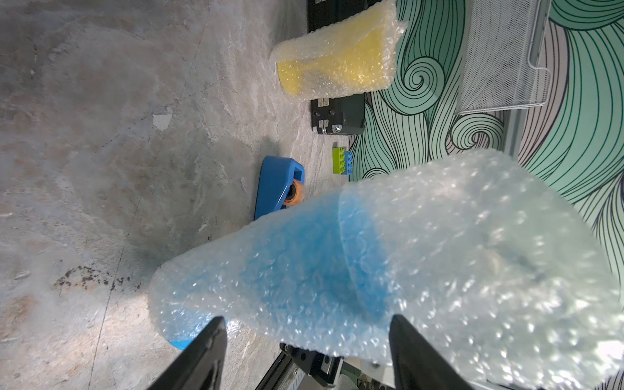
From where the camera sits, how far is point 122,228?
19.1 cm

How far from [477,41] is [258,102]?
1.770 feet

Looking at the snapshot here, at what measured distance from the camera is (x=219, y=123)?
0.267m

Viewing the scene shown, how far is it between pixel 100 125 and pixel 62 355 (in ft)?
0.551

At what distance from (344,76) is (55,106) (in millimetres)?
294

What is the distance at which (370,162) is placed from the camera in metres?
0.735

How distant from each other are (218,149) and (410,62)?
0.616m

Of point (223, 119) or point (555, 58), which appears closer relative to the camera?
point (223, 119)

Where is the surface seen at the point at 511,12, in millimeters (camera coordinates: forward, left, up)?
(475, -442, 380)

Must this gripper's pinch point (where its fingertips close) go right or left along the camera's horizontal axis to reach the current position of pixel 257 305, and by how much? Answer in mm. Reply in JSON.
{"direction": "left", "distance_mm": 29}

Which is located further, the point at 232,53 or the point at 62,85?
the point at 232,53

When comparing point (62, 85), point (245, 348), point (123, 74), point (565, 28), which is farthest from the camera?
point (565, 28)

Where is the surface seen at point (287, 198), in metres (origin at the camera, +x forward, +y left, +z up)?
(0.336, 0.032, 0.001)

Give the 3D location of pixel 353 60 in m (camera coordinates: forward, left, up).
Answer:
(0.287, -0.060, 0.171)

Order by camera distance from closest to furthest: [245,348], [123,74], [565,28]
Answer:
[123,74]
[245,348]
[565,28]

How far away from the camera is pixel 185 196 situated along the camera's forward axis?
23.7cm

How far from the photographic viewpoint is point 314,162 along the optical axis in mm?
482

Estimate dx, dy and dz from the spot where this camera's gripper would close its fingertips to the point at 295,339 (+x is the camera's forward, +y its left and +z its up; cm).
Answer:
(2.5, 0.7, -2.2)

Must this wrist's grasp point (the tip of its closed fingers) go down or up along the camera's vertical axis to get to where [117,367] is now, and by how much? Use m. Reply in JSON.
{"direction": "down", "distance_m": 0.092}

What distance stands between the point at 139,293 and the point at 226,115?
7.97 inches

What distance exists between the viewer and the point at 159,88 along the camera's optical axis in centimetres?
20.8

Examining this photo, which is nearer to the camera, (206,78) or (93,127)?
(93,127)

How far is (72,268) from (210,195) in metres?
0.127

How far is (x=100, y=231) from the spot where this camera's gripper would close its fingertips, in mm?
191

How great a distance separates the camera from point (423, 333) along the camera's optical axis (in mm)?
96

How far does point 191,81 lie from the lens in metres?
0.235

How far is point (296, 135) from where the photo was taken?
0.414 m
